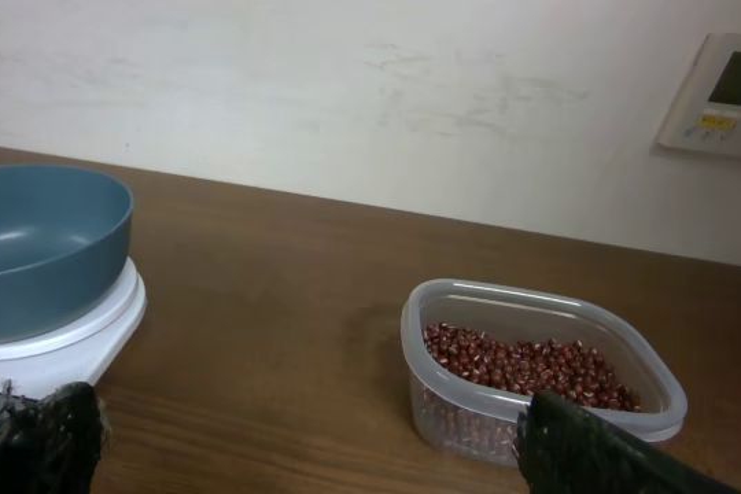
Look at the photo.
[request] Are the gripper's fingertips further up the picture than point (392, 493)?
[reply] Yes.
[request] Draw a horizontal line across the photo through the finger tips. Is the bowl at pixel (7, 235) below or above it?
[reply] In the photo, the bowl at pixel (7, 235) is above the finger tips.
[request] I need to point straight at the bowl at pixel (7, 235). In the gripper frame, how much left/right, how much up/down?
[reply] It's 25.2 cm to the left and 6.9 cm down.
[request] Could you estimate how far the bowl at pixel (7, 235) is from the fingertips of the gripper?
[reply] I'd put it at 36.5 cm.
